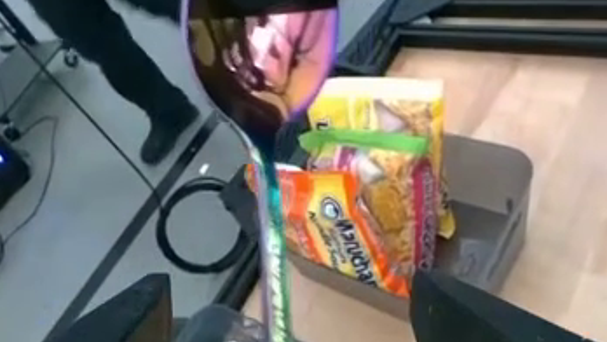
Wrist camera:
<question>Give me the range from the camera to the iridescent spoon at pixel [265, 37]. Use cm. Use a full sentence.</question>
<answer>The depth of the iridescent spoon at pixel [265, 37] is 11.9 cm.</answer>
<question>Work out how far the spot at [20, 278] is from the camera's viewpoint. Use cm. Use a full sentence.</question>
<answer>Measured from the camera, the spot at [20, 278] is 195.2 cm away.</answer>
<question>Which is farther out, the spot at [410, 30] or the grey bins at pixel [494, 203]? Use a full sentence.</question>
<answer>Seen from the camera, of the spot at [410, 30] and the grey bins at pixel [494, 203] the further one is the spot at [410, 30].</answer>
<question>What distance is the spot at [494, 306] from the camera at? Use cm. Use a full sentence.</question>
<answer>The distance between the lens and the spot at [494, 306] is 8.9 cm.</answer>
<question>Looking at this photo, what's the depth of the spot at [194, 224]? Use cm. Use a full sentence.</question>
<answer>The z-distance from the camera to the spot at [194, 224] is 178.7 cm.</answer>
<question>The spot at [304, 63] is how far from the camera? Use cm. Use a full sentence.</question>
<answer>The spot at [304, 63] appears at a camera distance of 12.1 cm.</answer>
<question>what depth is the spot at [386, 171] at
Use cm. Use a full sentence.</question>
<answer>From the viewpoint of this photo, the spot at [386, 171] is 43.8 cm away.</answer>
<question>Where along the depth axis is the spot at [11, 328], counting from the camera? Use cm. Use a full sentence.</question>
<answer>The distance from the camera to the spot at [11, 328] comes out to 180.3 cm.</answer>
